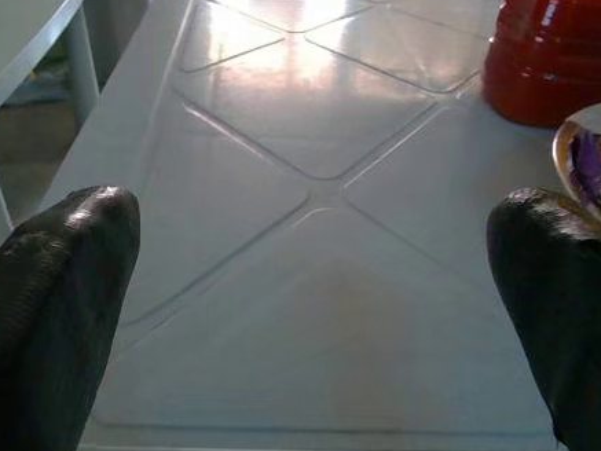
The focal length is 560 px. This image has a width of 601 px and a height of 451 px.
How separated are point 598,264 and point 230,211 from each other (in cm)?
14.0

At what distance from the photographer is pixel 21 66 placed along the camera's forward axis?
0.91 metres

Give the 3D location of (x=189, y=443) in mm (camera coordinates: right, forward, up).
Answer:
(-25, 129, -49)

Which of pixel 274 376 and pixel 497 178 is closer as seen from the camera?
pixel 274 376

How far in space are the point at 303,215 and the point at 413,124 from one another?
97 mm

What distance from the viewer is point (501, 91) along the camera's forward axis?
285 millimetres

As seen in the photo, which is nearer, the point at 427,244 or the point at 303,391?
the point at 303,391

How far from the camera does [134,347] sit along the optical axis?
5.79 inches

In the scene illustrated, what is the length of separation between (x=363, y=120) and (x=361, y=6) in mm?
198

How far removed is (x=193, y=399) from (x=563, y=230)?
0.09 metres

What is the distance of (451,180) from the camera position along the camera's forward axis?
229mm

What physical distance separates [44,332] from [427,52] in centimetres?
33.4

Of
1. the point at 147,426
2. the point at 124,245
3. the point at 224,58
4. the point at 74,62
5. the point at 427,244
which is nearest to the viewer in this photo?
the point at 124,245

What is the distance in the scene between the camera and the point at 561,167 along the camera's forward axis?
204 mm

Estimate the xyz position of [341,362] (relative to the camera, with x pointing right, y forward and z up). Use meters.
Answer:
(0.011, 0.151, -0.036)

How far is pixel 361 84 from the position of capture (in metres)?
0.30

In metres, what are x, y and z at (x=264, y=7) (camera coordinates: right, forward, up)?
(-0.026, 0.402, 0.161)

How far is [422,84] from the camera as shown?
1.018 ft

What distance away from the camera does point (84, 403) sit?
77mm

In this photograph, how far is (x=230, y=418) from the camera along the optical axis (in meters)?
0.13

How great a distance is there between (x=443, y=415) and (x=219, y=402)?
5.5cm

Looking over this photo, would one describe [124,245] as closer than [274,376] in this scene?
Yes

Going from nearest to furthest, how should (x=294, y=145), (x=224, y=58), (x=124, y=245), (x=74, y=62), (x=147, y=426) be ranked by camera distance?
(x=124, y=245) < (x=147, y=426) < (x=294, y=145) < (x=224, y=58) < (x=74, y=62)
